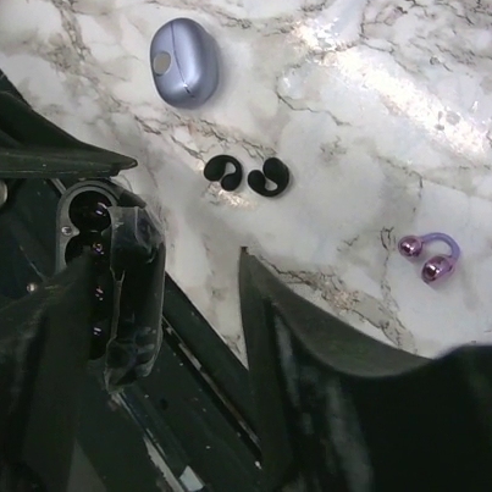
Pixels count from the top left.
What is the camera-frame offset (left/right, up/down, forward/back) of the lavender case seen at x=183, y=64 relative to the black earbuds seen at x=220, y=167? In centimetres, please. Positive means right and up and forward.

(-2.5, 7.0, 0.0)

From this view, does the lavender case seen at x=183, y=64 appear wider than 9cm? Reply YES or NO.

NO.

